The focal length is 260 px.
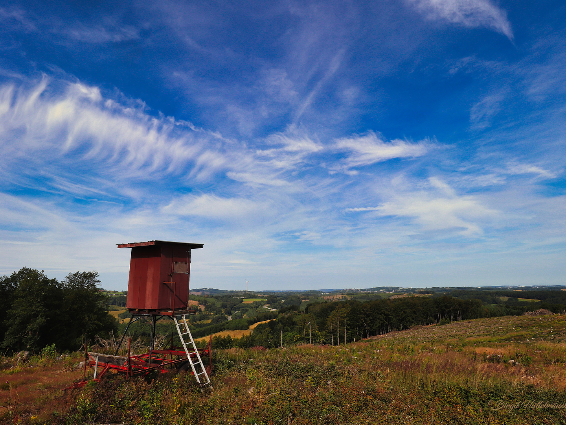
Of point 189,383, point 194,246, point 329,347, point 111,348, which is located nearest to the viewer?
point 189,383

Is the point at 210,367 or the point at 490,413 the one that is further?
the point at 210,367

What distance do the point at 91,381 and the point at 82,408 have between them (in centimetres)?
234

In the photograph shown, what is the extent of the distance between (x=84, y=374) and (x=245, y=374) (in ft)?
25.9

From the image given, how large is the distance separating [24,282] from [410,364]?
3453cm

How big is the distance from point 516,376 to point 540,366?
4996 mm

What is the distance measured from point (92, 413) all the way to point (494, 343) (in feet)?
116

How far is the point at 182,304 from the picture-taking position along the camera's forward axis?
1417cm

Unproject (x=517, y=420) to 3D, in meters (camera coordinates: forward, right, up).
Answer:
(8.43, 7.48, -6.67)

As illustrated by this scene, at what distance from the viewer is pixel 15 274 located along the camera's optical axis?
28.1 metres

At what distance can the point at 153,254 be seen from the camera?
13601 mm

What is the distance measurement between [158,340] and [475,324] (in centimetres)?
6440

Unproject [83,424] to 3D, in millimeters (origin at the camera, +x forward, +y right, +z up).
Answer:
(8707, -6686, -7118)

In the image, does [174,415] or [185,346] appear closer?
[174,415]

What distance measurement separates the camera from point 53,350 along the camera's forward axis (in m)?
20.0

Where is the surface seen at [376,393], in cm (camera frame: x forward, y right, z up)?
(1038, 369, -719)

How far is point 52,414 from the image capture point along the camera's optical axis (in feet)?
30.3

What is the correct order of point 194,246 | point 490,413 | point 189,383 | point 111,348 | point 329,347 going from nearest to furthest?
point 490,413
point 189,383
point 194,246
point 111,348
point 329,347

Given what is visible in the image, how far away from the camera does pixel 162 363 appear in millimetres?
13389

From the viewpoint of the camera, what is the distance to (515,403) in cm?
937

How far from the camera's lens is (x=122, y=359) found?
480 inches

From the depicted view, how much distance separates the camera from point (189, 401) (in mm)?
10058

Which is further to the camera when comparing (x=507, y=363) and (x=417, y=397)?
(x=507, y=363)
